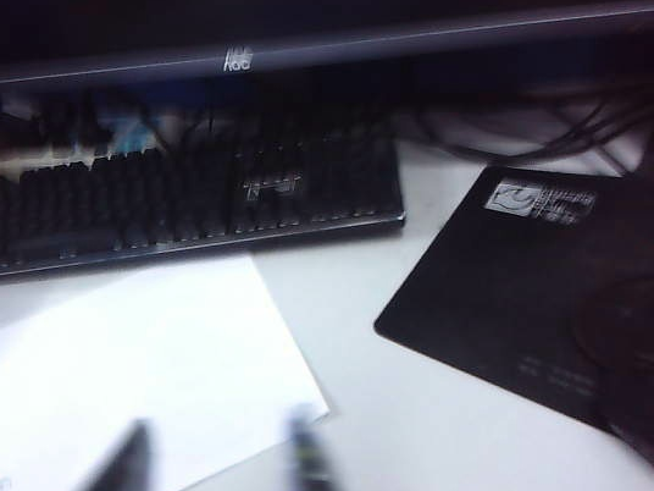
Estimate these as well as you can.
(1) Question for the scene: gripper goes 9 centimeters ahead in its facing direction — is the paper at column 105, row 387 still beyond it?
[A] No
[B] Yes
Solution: B
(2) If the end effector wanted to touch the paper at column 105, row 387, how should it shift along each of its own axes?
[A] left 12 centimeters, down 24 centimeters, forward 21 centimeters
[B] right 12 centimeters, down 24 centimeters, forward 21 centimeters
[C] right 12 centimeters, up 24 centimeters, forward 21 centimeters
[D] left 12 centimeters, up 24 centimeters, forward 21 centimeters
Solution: A
